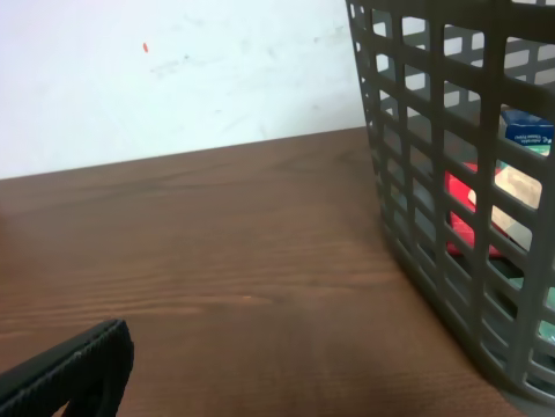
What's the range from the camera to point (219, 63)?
55.6 cm
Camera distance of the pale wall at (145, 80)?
57.2 cm
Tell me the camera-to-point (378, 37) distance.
20.7 cm
